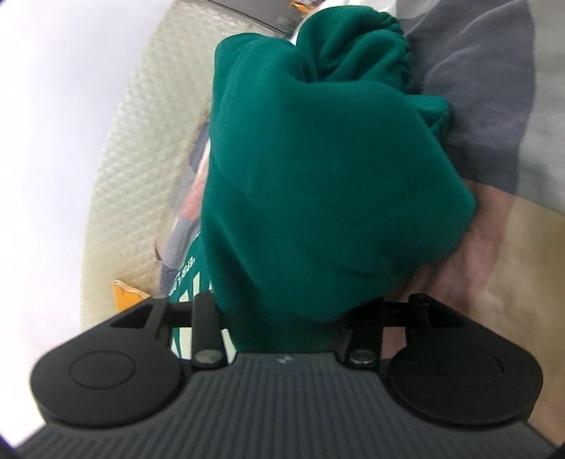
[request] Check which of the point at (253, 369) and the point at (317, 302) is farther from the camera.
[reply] the point at (317, 302)
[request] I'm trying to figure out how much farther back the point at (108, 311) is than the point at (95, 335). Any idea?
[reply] approximately 96.7 centimeters
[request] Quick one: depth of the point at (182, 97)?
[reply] approximately 83.6 centimeters
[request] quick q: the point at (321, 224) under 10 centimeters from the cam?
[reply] yes
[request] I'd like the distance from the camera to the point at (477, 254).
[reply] approximately 9.2 centimeters
